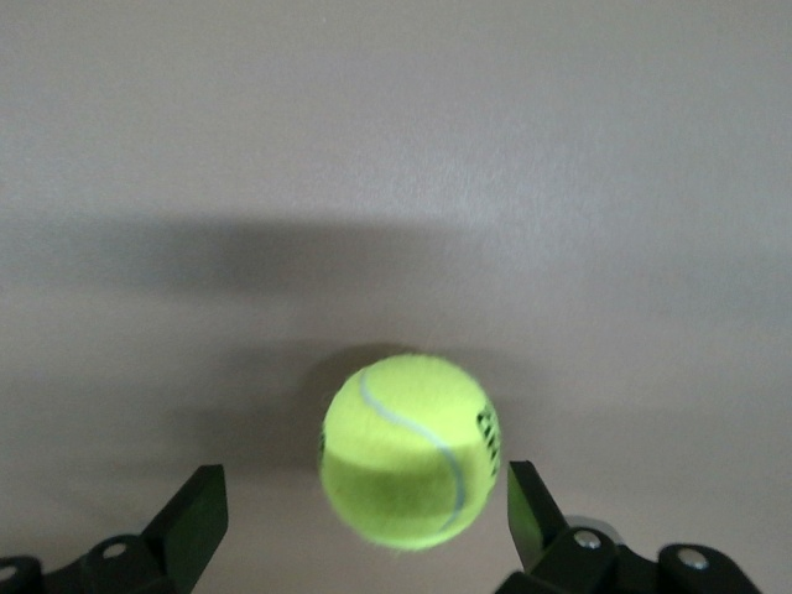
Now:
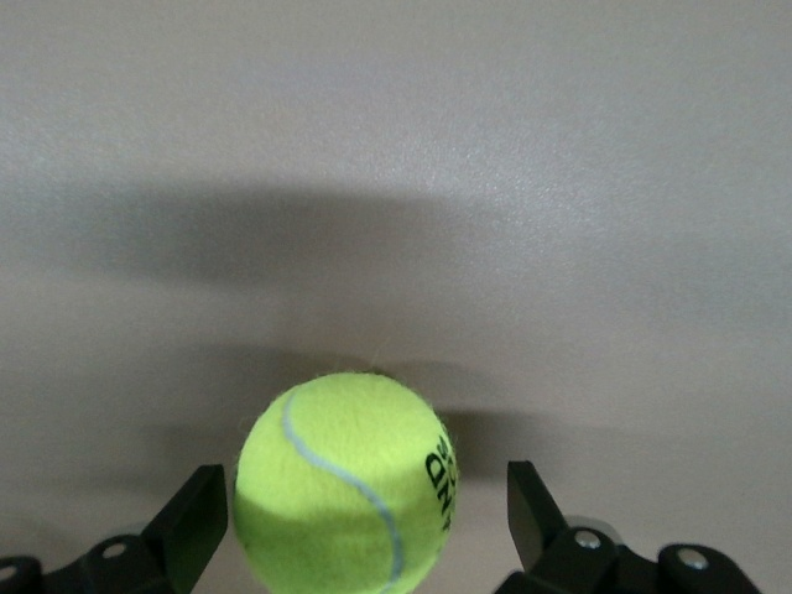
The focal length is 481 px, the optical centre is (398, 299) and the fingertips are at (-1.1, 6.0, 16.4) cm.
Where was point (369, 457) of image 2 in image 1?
[434, 414]
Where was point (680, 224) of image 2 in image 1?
[670, 225]
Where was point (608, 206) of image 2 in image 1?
[610, 212]
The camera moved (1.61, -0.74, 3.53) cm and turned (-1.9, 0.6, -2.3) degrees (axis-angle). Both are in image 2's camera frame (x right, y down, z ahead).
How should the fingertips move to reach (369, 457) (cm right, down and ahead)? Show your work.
Match in image 1: (434, 414)
Lens distortion: small
With the camera's turn undone = (434, 414) rotated by (1.9, -0.6, 2.3) degrees = (424, 398)
Disparity in y = 398 - 457 = -59 px
Pixels from centre = 398 - 299 = 99 px
Depth = (focal length * move down - pixels from centre * move ahead) / disparity = (481 * (-0.74) - 99 * 3.53) / (-59) = (-355.94 - 349.47) / (-59) = -705.41 / (-59) = 12.0 cm
Right of the camera = (x - centre x) * depth / focal length = (369 - 398) * 12.0 / 481 = -0.7 cm
Down from the camera = (y - centre y) * depth / focal length = (457 - 299) * 12.0 / 481 = 3.9 cm
Offset = (right, down, depth) - fingertips = (-0.7, 3.9, 12.0) - (-1.1, 6.0, 16.4) = (0.4, -2.1, -4.4) cm
If I closed now, would that point be between the fingertips? no
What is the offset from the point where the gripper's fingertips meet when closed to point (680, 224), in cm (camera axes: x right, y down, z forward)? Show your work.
Match in image 1: (670, 225)
Lens distortion: small, but the point shifts too little to triangulate reliably
Estimated depth: about 16.5 cm
Right of the camera = (x - centre x) * depth / focal length = (680 - 398) * 16.5 / 481 = 9.7 cm
Down from the camera = (y - centre y) * depth / focal length = (224 - 299) * 16.5 / 481 = -2.6 cm
Offset = (right, down, depth) - fingertips = (9.7, -2.6, 16.5) - (-1.1, 6.0, 16.4) = (10.8, -8.6, 0.1) cm
If I closed now, would that point be between the fingertips? no
